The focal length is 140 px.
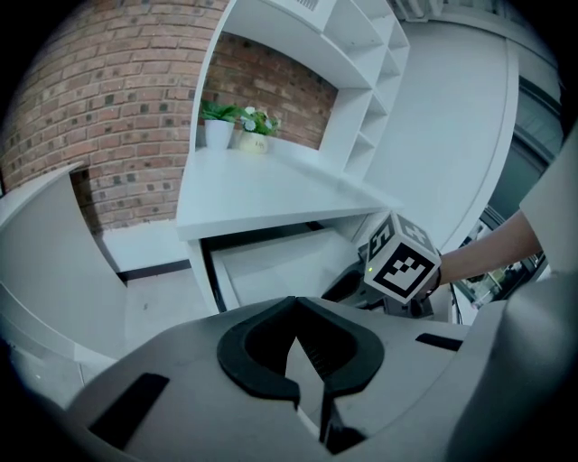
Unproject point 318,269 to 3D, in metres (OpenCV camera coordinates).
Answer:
(0.073, 0.111, 0.374)

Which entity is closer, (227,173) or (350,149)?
(227,173)

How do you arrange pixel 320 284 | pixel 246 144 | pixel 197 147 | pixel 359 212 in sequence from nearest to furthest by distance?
pixel 359 212 → pixel 320 284 → pixel 197 147 → pixel 246 144

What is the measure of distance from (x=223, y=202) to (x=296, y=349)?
0.840ft

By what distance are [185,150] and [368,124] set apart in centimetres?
110.5

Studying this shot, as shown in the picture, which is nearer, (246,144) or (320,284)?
(320,284)

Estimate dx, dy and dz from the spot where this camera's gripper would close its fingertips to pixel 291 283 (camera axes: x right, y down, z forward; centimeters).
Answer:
(-1.1, 7.4, 20.1)

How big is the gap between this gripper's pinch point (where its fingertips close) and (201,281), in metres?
0.133

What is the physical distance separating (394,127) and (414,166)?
1.178 ft

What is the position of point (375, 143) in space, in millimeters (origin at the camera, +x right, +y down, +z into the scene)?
(554, -585, 740)

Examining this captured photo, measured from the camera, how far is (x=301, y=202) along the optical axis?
18.3 centimetres

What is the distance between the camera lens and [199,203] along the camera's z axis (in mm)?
116

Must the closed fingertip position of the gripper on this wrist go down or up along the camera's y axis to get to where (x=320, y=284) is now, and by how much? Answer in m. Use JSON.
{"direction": "down", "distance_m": 0.087}

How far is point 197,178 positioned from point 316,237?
0.998 feet

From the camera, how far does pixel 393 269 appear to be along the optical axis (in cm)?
11.7

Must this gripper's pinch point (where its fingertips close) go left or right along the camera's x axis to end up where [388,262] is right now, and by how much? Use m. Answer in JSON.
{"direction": "right", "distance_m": 0.088}

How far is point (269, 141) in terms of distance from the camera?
1.996 ft

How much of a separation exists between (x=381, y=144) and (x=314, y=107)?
64.4 cm

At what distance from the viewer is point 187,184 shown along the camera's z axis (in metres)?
0.142

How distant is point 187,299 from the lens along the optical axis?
24.66 inches

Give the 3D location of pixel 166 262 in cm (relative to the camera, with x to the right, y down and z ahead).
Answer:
(-77.1, 19.7, 65.2)

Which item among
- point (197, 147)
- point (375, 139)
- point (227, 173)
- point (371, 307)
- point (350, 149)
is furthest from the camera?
point (375, 139)

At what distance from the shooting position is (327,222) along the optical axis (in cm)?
45.6

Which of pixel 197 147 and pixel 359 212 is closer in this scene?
pixel 359 212

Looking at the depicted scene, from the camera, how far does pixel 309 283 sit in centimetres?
32.6

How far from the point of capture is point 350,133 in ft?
2.015

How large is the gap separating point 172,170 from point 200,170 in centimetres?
53.7
